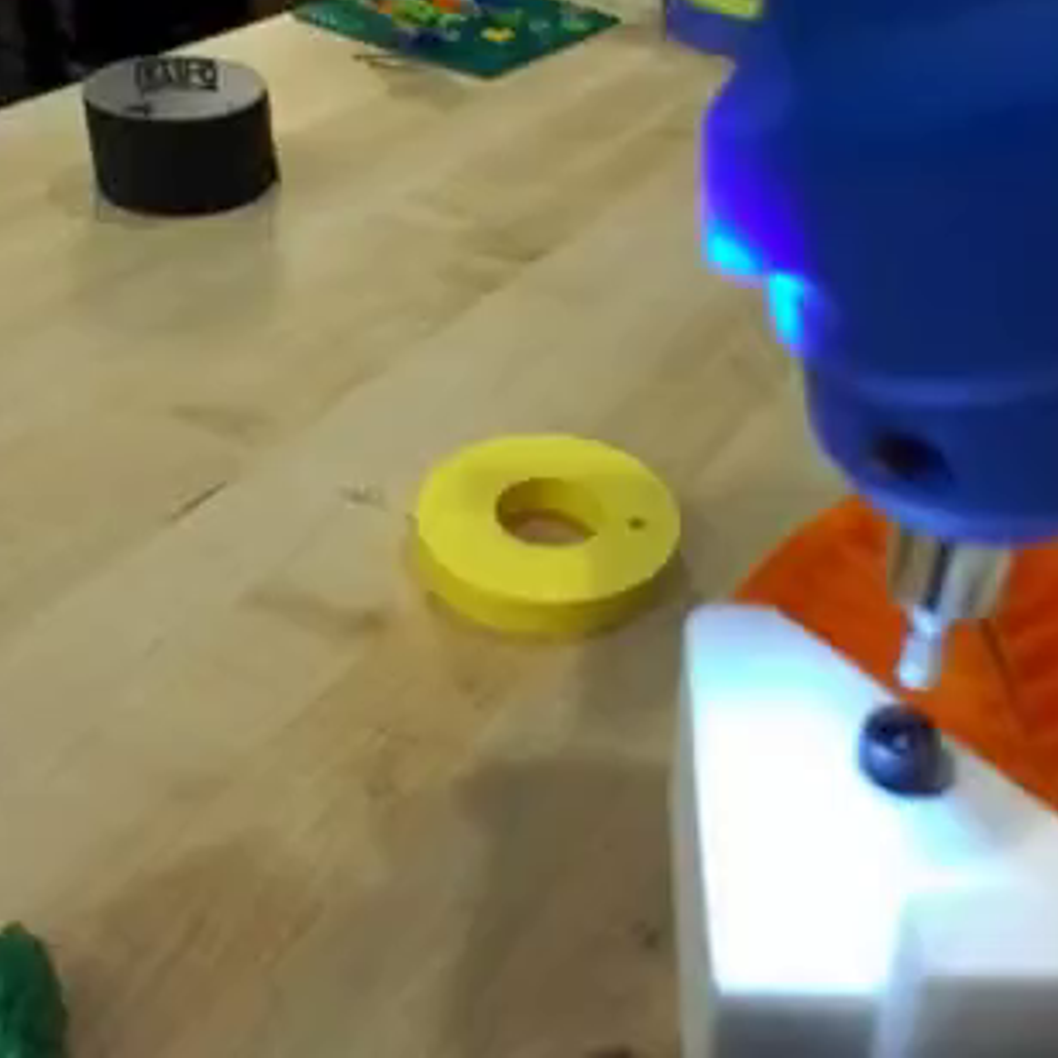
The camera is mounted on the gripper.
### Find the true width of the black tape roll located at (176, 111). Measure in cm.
8.1 centimetres

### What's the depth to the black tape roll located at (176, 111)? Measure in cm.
58.7 centimetres

